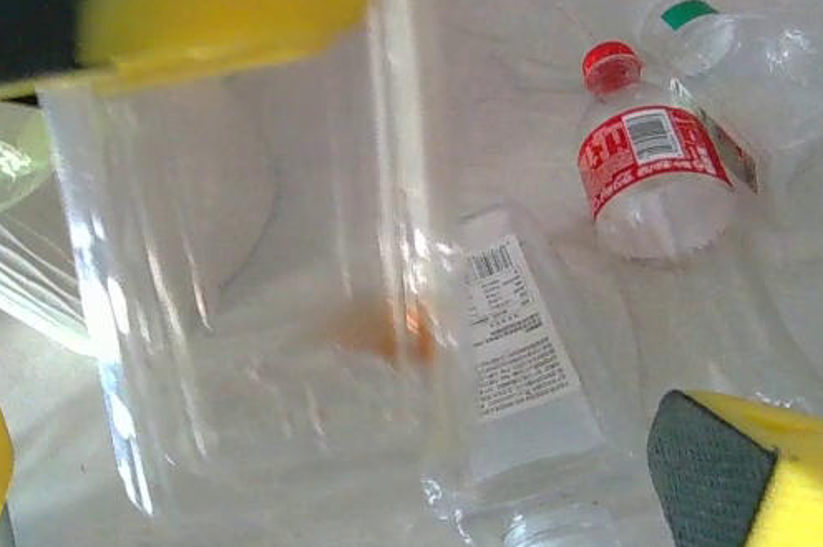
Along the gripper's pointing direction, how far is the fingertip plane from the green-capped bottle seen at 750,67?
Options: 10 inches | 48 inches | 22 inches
10 inches
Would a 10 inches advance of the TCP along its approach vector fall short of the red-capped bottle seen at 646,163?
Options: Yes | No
No
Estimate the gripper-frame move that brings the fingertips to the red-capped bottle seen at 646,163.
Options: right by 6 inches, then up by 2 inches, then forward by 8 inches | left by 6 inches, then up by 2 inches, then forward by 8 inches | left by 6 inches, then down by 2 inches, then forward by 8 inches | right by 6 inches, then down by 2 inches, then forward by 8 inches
right by 6 inches, then down by 2 inches, then forward by 8 inches
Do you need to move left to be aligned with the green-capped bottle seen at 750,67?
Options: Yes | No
No
